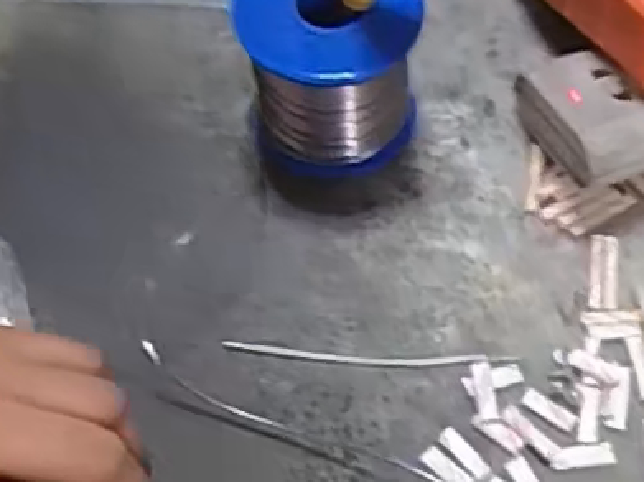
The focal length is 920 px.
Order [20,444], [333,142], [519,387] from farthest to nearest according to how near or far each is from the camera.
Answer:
[333,142] → [519,387] → [20,444]

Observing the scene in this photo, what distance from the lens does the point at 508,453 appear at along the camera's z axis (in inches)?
12.20

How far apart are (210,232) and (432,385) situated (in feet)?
0.331

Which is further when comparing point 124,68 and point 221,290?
point 124,68

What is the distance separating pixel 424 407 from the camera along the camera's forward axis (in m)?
0.320

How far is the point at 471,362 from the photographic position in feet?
1.066

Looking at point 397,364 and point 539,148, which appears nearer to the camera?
point 397,364

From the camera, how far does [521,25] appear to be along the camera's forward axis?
1.294 feet

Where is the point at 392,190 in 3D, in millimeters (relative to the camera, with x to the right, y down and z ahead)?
(28, -20, 360)

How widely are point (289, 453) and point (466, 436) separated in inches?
2.41

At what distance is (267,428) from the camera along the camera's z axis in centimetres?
31.9

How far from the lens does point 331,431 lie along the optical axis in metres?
0.317

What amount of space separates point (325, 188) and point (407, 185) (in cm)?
3.2

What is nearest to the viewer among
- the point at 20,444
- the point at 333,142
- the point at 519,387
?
the point at 20,444

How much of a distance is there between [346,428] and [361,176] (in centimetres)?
10.2

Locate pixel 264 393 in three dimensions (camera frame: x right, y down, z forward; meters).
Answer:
(-0.020, 0.054, 0.326)

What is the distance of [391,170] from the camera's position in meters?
0.364

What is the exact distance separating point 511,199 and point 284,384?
114mm

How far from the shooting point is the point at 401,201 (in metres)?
0.358

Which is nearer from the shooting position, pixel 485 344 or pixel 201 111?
pixel 485 344

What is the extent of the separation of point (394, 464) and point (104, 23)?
21.7 centimetres

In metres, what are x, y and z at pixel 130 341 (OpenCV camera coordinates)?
(-0.066, 0.035, 0.333)

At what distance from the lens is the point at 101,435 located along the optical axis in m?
0.259
